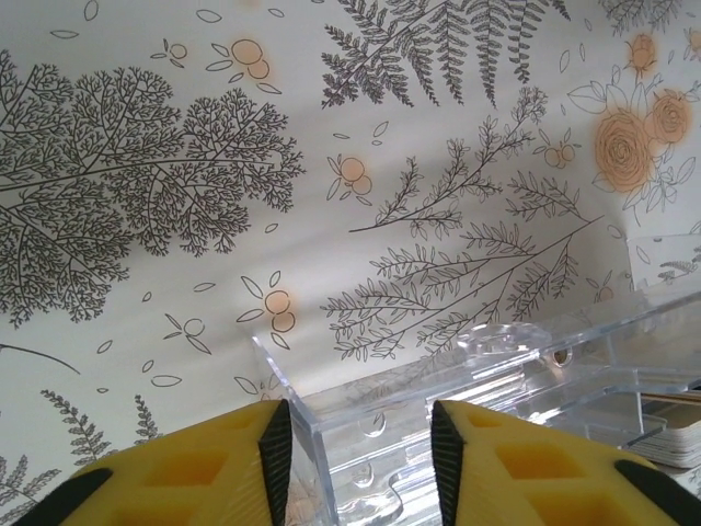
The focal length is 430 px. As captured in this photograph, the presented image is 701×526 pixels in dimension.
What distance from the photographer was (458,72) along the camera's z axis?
192mm

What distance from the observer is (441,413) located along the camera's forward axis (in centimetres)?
8.4

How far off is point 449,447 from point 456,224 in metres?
0.13

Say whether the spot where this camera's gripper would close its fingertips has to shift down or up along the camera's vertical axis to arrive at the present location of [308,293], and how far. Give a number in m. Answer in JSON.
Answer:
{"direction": "up", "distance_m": 0.023}

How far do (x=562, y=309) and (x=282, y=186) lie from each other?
149 millimetres

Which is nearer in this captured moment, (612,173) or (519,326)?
(519,326)

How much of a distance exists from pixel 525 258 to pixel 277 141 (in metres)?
0.13

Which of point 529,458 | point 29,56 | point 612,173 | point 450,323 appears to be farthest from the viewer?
point 612,173

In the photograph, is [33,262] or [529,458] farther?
[33,262]

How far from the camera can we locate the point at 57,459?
142 millimetres

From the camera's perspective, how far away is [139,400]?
0.15 m

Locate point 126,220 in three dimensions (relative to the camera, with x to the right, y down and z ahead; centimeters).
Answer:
(-8.0, -1.5, 14.9)

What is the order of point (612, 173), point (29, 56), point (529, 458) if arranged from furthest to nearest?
point (612, 173) → point (29, 56) → point (529, 458)

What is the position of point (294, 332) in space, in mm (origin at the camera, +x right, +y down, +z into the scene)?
(-24, 27, 168)

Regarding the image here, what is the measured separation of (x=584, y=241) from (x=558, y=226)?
0.02 metres

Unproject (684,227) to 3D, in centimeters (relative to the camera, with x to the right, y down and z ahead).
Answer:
(18.7, -2.1, 23.9)

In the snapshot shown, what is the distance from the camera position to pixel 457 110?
192 mm

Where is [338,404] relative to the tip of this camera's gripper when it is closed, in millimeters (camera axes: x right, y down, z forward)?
(-8, 22, 77)

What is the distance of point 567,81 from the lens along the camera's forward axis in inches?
8.38

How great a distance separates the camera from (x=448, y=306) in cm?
19.0

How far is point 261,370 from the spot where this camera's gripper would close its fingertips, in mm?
80

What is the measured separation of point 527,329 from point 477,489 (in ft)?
0.51

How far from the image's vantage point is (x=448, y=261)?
0.624ft

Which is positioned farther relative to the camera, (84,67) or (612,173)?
(612,173)

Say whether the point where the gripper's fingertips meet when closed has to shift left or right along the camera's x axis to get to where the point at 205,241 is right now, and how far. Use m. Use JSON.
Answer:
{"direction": "left", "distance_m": 0.057}

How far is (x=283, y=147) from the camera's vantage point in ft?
0.55

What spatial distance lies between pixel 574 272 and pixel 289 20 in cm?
17.6
